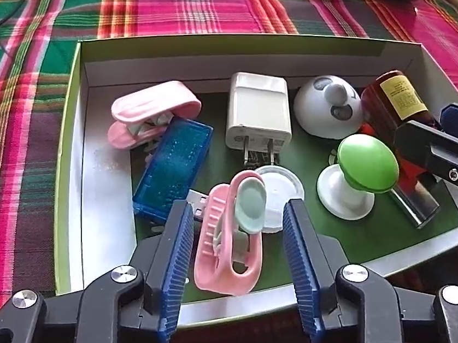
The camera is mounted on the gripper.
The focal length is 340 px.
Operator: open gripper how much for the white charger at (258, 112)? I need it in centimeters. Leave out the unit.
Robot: 3.3
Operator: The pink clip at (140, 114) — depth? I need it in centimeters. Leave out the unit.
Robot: 15.4
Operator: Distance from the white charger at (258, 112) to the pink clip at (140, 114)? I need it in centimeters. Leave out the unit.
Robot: 6.0
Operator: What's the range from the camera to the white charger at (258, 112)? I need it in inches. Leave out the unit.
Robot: 6.9
